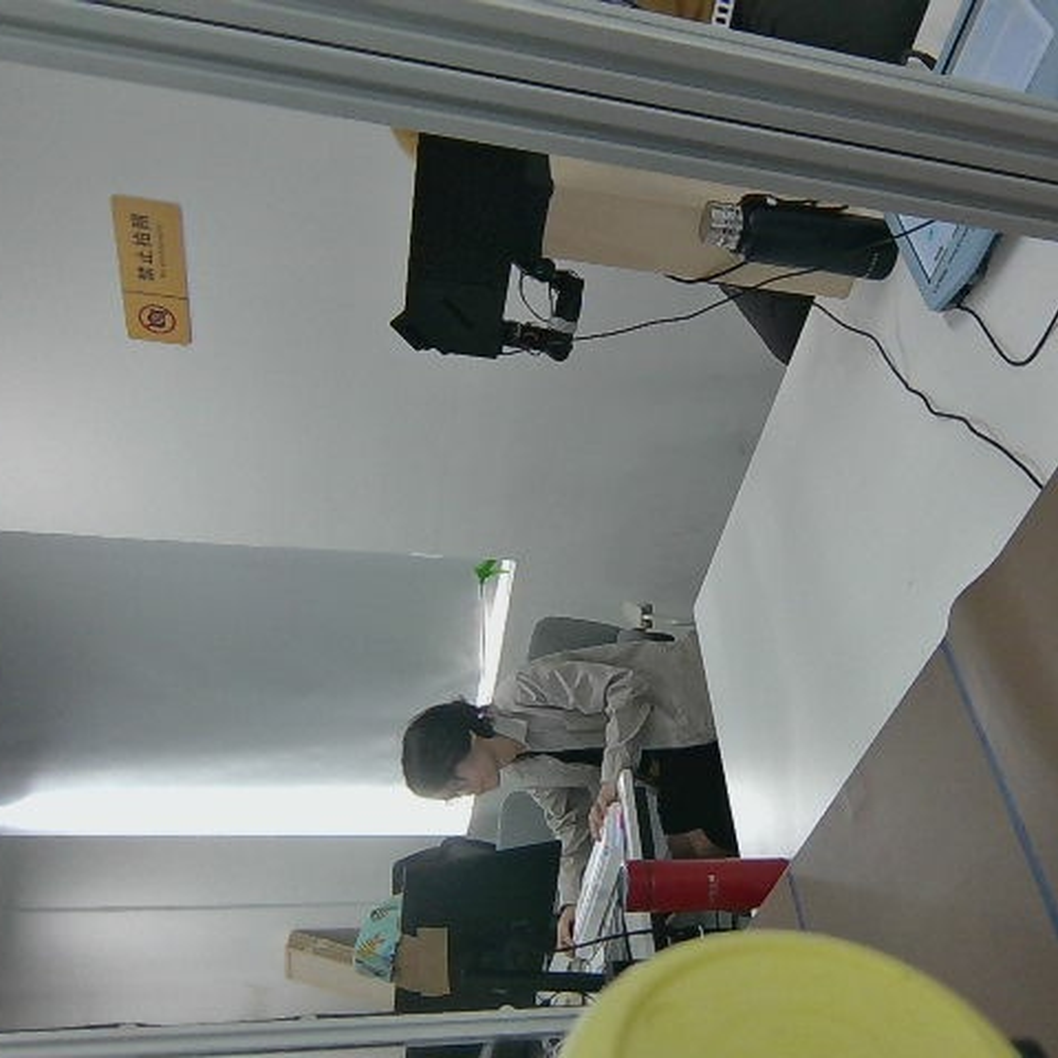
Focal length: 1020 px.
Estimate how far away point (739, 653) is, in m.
1.598
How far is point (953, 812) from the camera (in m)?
0.803
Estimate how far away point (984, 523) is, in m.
0.971
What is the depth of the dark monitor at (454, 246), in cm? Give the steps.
Real span ≈ 14.3 cm
Edges: (411, 240), (535, 258)
Span in the image = √((535 - 411)² + (258 - 240)²) = 125 px
Distance from the camera = focal length × real span / span in the image = 1020 × 14.3 / 125 = 116.7 cm
